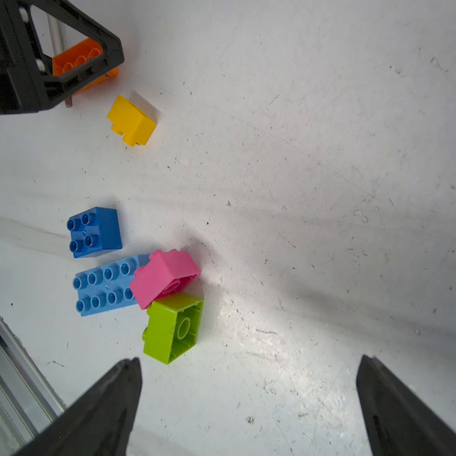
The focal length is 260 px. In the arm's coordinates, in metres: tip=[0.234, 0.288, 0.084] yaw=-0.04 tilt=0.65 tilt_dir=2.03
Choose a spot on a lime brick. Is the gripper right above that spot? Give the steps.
Lime brick: pixel (173, 328)
Where the gripper would land: (287, 326)
Offset right in the image ≈ -0.062 m
Offset up in the image ≈ 0.000 m
Image right, in the arm's axes = (cos(yaw), sin(yaw)) = (cos(-0.04), sin(-0.04)) = (0.999, -0.040)
Image up, in the arm's axes = (-sin(yaw), cos(yaw)) = (0.040, 0.999)
Move = offset right × image right + offset up × image up = -0.062 × (0.999, -0.040) + 0.000 × (0.040, 0.999) = (-0.062, 0.002) m
Goal = tip + move = (0.234, 0.288) + (-0.062, 0.002) = (0.172, 0.290) m
Distance to move = √((-0.062)² + 0.002²) = 0.062 m
Lined up (within 0.02 m)? 0.062 ≥ 0.02, so no
